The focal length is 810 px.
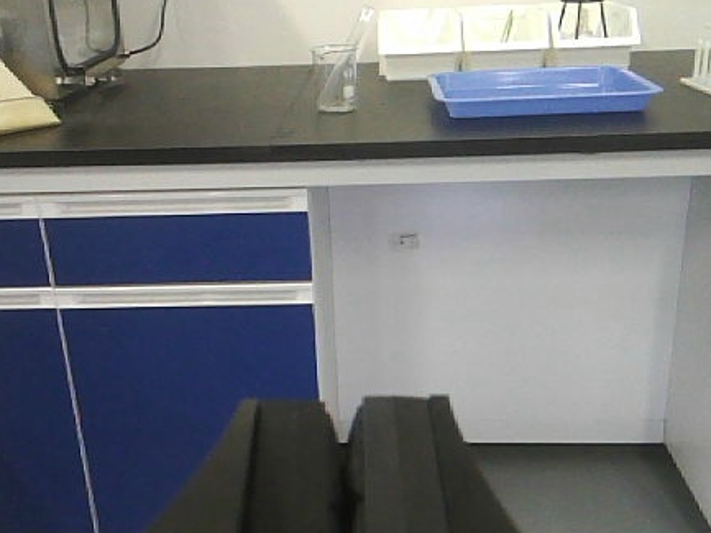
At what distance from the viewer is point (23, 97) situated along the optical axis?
1.221 m

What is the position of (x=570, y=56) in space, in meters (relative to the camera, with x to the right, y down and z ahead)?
(0.391, -0.383, 1.481)

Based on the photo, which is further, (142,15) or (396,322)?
(142,15)

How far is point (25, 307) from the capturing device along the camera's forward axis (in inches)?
48.15

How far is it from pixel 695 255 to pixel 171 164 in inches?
36.45

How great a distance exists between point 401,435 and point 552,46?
1.477 meters

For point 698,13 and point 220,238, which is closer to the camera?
point 220,238

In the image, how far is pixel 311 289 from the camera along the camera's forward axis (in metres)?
1.198

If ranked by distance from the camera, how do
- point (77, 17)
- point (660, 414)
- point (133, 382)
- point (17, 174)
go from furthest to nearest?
point (660, 414), point (77, 17), point (133, 382), point (17, 174)

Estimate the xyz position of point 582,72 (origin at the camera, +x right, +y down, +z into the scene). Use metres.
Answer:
(0.384, -0.329, 1.382)

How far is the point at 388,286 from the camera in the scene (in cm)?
157.1

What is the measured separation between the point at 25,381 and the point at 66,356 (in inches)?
3.28

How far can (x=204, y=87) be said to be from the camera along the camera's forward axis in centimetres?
153.0

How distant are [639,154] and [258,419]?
3.524ft

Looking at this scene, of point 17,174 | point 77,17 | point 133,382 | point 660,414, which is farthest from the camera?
point 660,414

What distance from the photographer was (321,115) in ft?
4.141

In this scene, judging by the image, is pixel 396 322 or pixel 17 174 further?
pixel 396 322

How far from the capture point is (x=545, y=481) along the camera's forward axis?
1.605m

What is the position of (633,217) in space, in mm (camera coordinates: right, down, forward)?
(508, -90, 1500)

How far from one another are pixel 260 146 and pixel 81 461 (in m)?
0.613

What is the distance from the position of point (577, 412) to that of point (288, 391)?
685mm

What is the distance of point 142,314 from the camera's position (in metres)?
1.219

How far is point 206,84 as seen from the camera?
5.148ft
